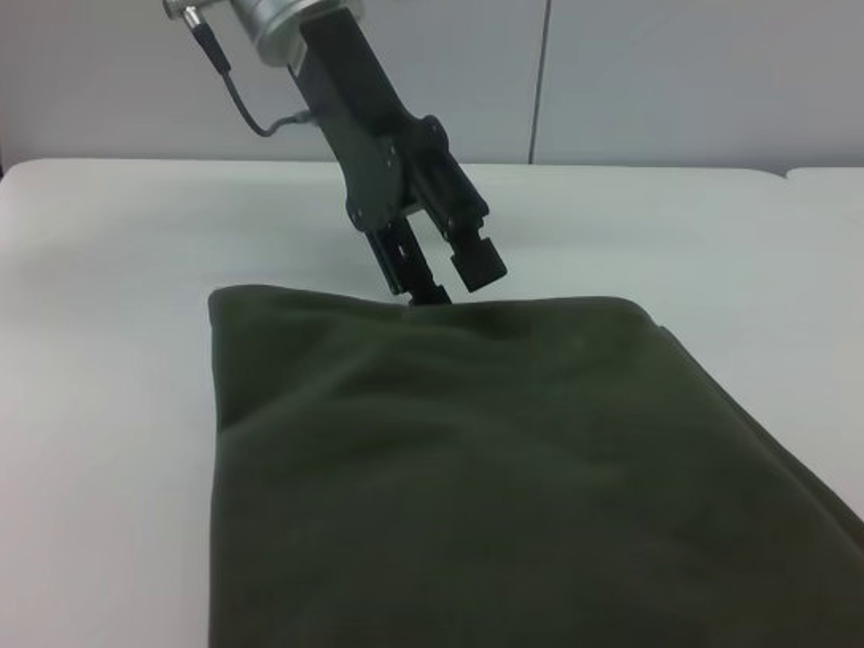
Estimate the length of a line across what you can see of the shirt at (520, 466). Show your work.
Physical size ≈ 23.9 cm
Opposite edges: (215, 466), (804, 466)
Size in pixels = 804 − 215 = 589 px
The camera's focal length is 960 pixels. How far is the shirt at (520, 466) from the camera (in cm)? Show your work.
Depth = focal length × physical size / size in pixels = 960 × 23.9 / 589 = 39.0 cm
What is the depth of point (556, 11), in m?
0.752
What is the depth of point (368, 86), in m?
0.475
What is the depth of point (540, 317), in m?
0.498
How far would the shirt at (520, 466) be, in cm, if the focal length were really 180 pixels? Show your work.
Depth = focal length × physical size / size in pixels = 180 × 23.9 / 589 = 7.3 cm
